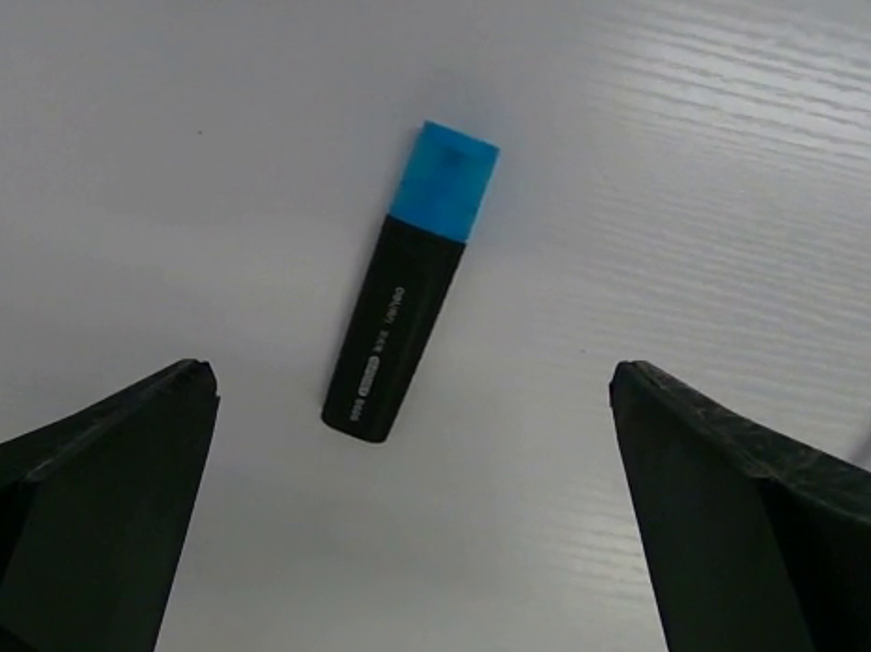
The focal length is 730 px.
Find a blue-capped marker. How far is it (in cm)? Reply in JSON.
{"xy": [440, 195], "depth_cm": 22.7}
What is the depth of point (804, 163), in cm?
23.1
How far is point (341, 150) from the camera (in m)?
0.240
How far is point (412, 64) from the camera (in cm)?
23.6
